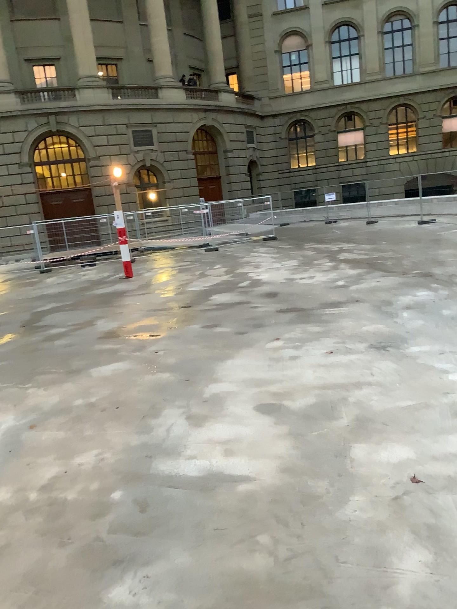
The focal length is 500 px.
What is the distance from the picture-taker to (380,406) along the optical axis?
4.07 m

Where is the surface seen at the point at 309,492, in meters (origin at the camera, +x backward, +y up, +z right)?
(-3.13, -1.21, 0.51)

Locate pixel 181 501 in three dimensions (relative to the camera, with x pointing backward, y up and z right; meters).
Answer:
(-3.20, -1.30, -0.30)

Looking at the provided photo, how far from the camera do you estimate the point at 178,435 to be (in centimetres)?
406

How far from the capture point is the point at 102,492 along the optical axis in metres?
3.41

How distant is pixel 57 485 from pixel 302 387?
2.23 meters

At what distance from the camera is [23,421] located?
4637 millimetres

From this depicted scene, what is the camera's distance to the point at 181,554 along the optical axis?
2744 millimetres

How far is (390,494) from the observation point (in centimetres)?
299

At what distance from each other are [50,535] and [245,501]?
1193 mm

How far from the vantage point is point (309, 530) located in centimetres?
281

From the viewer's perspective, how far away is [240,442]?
3.83 meters

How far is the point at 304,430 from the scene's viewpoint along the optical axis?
152 inches

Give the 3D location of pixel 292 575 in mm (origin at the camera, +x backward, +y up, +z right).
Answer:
(-2502, -1378, 324)

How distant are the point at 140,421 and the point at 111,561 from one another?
168cm

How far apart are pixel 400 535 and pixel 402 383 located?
6.35 ft
